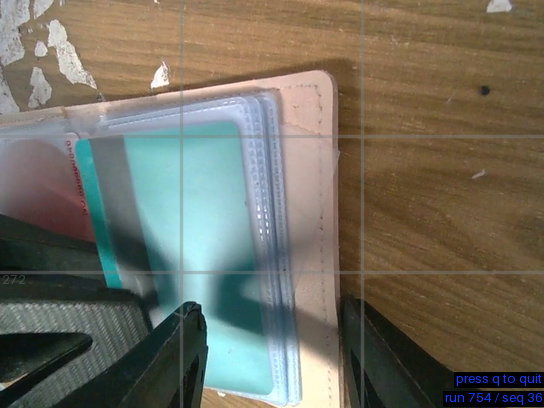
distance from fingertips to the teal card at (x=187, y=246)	3.3 centimetres
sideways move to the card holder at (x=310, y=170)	right 0.9 centimetres
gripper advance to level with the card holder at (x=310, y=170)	1.0 centimetres
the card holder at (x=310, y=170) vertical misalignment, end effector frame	up 4.2 centimetres
